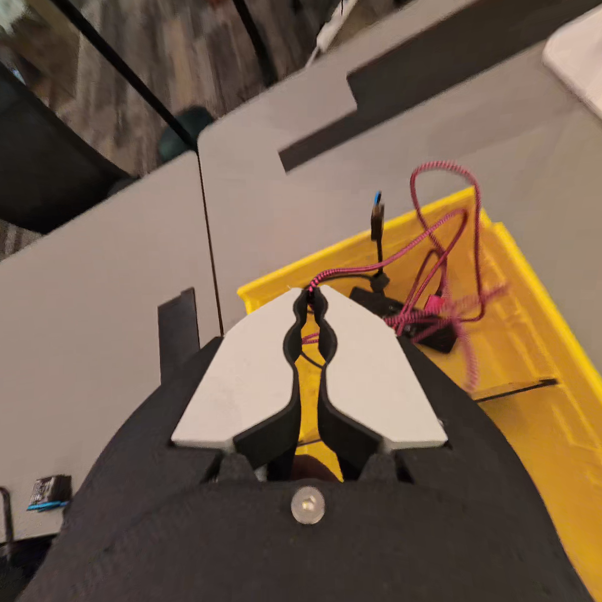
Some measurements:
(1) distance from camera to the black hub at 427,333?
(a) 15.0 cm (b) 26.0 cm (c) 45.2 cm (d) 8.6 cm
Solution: b
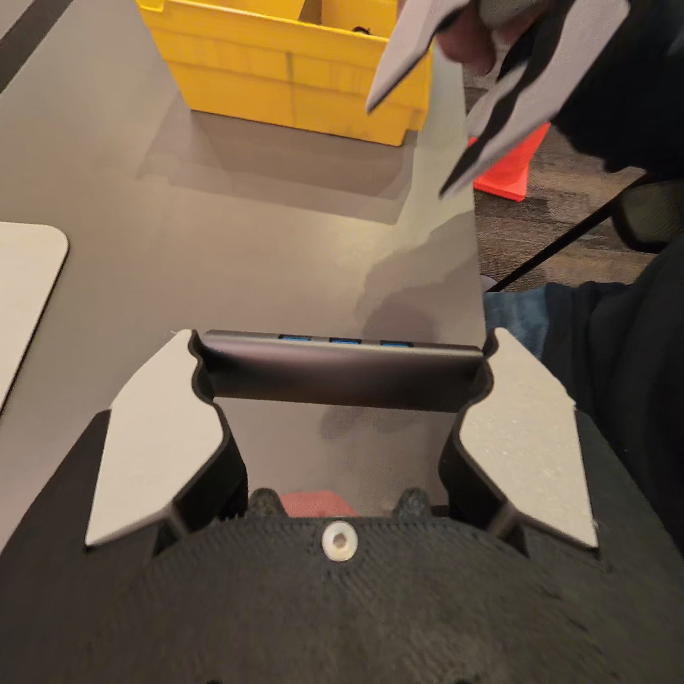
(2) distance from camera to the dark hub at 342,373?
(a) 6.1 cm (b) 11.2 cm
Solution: b
